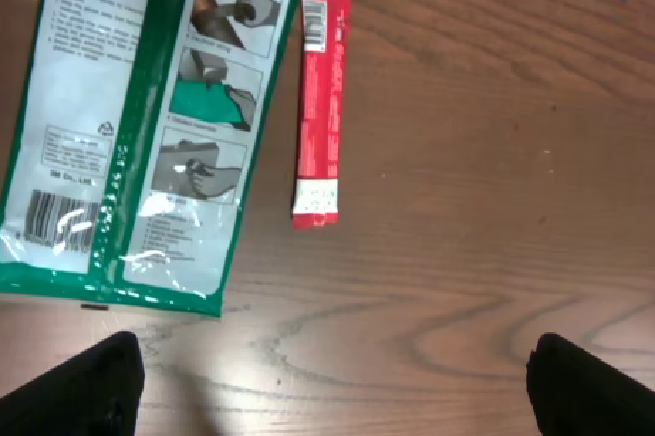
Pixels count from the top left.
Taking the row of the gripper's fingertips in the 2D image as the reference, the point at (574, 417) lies below it.
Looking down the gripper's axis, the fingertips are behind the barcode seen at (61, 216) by 0.161 metres.
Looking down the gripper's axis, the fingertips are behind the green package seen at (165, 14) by 0.207 metres.
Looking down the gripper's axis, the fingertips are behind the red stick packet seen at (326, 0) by 0.247 metres.
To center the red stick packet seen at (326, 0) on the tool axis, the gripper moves 0.004 metres to the left and 0.055 metres up.
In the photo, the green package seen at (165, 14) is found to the left of the gripper.
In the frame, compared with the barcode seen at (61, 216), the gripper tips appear lower.
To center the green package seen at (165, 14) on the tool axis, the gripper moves 0.094 metres to the left and 0.050 metres up.
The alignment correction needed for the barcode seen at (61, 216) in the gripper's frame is 0.155 metres to the left and 0.055 metres down.
